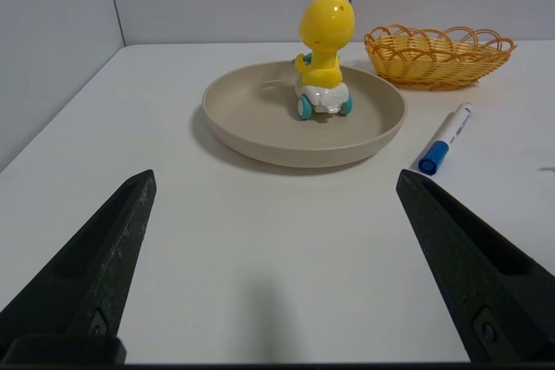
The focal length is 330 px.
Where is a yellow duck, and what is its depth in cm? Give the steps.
Position in the image: (328, 18)
Edges: (301, 39), (344, 45)
Apparent size = sqrt((344 - 301)^2 + (45 - 39)^2) = 43 px
Physical size ≈ 4.3 cm
Distance = focal length * physical size / apparent size = 330 * 4.3 / 43 = 33.0 cm
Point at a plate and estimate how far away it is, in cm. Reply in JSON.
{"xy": [250, 98], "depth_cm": 40.5}
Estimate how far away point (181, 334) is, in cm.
19.1
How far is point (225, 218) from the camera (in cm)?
25.8
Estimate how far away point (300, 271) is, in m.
0.220
